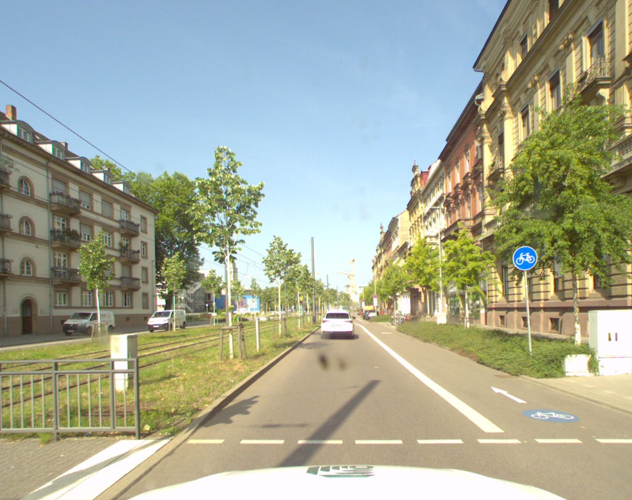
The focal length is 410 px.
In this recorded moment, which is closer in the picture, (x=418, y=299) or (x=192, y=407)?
(x=192, y=407)

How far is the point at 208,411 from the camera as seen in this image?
574 centimetres

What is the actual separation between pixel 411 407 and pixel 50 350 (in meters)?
18.0

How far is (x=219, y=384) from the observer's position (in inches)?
303

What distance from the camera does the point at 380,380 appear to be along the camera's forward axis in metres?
8.58

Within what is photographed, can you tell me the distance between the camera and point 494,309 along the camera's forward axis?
92.1 feet

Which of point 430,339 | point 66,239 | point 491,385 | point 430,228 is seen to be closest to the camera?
point 491,385

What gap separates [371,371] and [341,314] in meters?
11.1

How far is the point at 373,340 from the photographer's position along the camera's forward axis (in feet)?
66.2

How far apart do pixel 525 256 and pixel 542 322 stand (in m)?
12.9

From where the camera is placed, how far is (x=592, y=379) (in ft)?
26.4

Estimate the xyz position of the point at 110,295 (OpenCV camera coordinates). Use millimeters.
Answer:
(-22030, 4984, 45094)

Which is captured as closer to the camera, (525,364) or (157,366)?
(525,364)

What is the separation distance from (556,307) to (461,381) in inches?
581

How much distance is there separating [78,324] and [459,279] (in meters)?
28.9

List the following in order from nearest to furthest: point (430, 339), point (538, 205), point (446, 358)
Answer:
point (538, 205) → point (446, 358) → point (430, 339)

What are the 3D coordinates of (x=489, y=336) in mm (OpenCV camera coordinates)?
(6834, 3355, 15399)

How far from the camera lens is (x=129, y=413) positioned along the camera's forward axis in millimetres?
5566

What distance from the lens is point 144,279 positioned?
52592 millimetres

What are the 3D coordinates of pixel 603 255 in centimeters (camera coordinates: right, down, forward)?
(762, 16, 1056)

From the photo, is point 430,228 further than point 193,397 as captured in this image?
Yes

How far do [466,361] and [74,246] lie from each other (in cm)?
3749

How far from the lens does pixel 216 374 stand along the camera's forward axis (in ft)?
29.0
